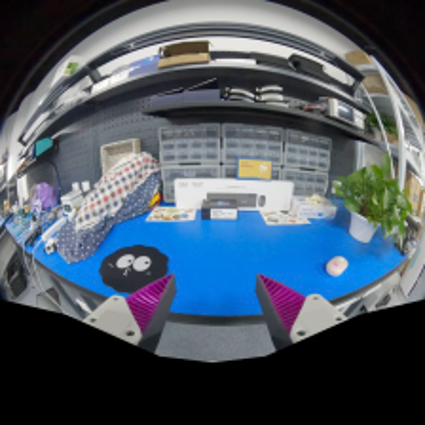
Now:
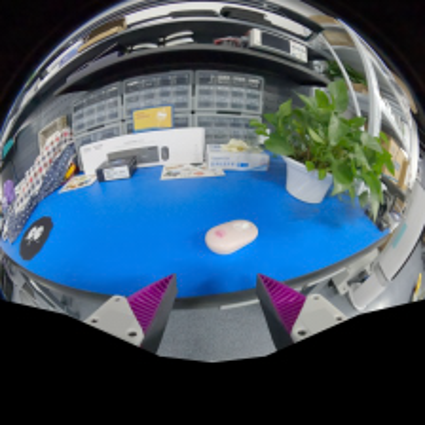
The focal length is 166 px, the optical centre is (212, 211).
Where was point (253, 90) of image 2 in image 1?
[324, 150]
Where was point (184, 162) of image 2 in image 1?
[276, 209]
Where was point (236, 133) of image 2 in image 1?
[310, 186]
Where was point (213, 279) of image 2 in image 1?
[335, 290]
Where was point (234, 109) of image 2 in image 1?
[311, 166]
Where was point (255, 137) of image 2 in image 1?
[322, 190]
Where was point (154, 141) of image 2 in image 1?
[255, 189]
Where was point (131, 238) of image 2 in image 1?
[277, 271]
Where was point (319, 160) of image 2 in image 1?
[373, 214]
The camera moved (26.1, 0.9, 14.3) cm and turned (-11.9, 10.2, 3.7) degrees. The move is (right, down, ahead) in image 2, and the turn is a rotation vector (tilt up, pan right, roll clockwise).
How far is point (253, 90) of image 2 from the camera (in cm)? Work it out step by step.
Match in image 1: (324, 150)
Lens distortion: too large to triangulate
Depth ~ 52.4 cm
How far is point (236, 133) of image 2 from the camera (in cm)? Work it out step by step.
Match in image 1: (310, 186)
Lens distortion: too large to triangulate
Depth ~ 64.0 cm
